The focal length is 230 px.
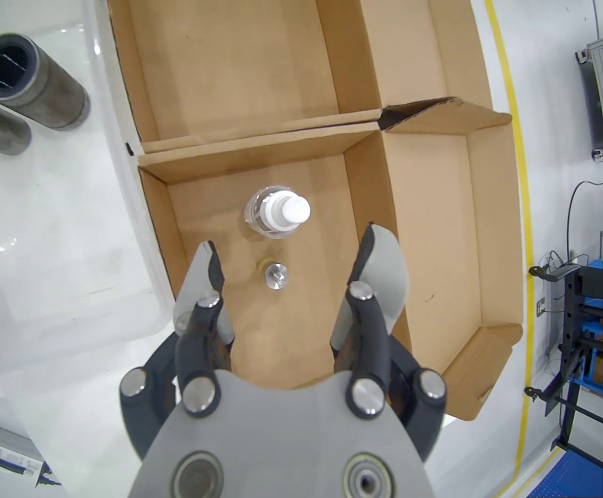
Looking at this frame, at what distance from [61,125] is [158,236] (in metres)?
0.159

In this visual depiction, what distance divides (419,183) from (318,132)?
12.9cm

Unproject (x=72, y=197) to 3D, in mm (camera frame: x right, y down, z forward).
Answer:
(-217, -39, 206)

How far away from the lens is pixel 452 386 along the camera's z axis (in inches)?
10.53

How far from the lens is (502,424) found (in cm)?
142.5

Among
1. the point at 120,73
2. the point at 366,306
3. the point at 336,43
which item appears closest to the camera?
the point at 366,306

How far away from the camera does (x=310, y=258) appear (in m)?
0.271

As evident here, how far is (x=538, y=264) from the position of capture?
4.430 ft

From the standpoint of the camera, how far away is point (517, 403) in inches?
56.99

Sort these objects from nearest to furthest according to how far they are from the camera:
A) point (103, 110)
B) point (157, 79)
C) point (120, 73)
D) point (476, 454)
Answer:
point (103, 110) → point (120, 73) → point (157, 79) → point (476, 454)

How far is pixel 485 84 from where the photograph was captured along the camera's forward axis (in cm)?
30.2

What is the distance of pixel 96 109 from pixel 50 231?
0.127m

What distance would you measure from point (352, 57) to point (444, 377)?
396 millimetres

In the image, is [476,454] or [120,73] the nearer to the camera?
[120,73]

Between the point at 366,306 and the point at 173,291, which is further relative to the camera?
the point at 173,291

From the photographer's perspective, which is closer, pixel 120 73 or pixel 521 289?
pixel 120 73

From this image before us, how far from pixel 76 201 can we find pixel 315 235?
24.6 centimetres

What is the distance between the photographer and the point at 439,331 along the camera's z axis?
0.900 feet

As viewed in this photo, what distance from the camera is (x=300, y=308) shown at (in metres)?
0.274

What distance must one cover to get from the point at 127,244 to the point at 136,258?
1.6 cm

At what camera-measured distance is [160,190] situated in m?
0.201

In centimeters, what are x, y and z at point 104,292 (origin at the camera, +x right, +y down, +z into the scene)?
(-19.5, 5.6, 22.1)

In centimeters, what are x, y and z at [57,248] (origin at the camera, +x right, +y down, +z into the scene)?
(-23.4, 1.1, 20.7)
